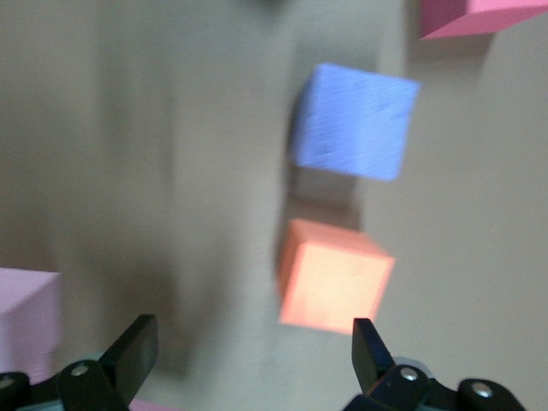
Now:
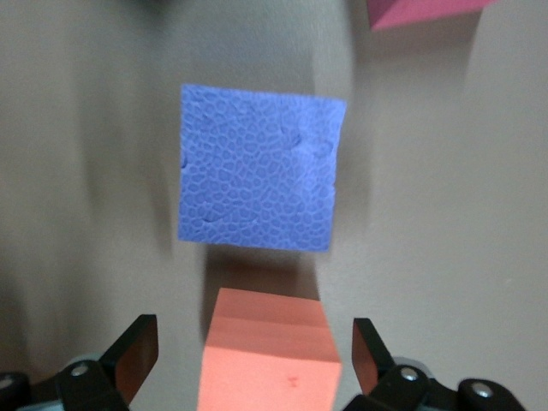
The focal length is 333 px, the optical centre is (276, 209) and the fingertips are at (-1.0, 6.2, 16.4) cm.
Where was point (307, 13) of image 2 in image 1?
[378, 23]
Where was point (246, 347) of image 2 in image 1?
[332, 244]
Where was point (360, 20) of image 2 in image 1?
[412, 31]
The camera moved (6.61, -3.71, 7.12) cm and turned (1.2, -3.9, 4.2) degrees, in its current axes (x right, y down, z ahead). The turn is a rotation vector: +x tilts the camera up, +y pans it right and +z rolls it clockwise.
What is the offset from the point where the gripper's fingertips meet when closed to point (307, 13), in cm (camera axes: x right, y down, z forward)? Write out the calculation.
Match in image 1: (378, 23)
Lens distortion: small
Corrected for the turn = (378, 23) rotated by (-1.2, 3.9, -4.2) degrees = (388, 20)
Parallax in x = 388 - 307 = 81 px
Pixels from centre = 388 - 276 = 112 px
Depth = (focal length * move right - pixels from centre * move ahead) / parallax = (333 * 6.61 - 112 * 7.12) / 81 = (2201.13 - 797.44) / 81 = 1403.69 / 81 = 17.3 cm
Right of the camera = (x - centre x) * depth / focal length = (307 - 276) * 17.3 / 333 = 1.6 cm
Down from the camera = (y - centre y) * depth / focal length = (13 - 209) * 17.3 / 333 = -10.2 cm
From the fingertips = (right, down, depth) - fingertips = (1.6, -10.2, 17.3) - (-1.0, 6.2, 16.4) = (2.6, -16.4, 0.9) cm
Would closing now pinch that exact spot? no
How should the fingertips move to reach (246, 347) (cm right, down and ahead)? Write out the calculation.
Match in image 1: (332, 244)
Lens distortion: small
Corrected for the turn = (332, 244) rotated by (-1.2, 3.9, -4.2) degrees = (358, 247)
Parallax in x = 358 - 246 = 112 px
Pixels from centre = 358 - 276 = 82 px
Depth = (focal length * move right - pixels from centre * move ahead) / parallax = (333 * 6.61 - 82 * 7.12) / 112 = (2201.13 - 583.84) / 112 = 1617.29 / 112 = 14.4 cm
Right of the camera = (x - centre x) * depth / focal length = (246 - 276) * 14.4 / 333 = -1.3 cm
Down from the camera = (y - centre y) * depth / focal length = (347 - 209) * 14.4 / 333 = 6.0 cm
From the fingertips = (right, down, depth) - fingertips = (-1.3, 6.0, 14.4) - (-1.0, 6.2, 16.4) = (-0.3, -0.2, -2.0) cm
Would closing now pinch that exact spot? yes
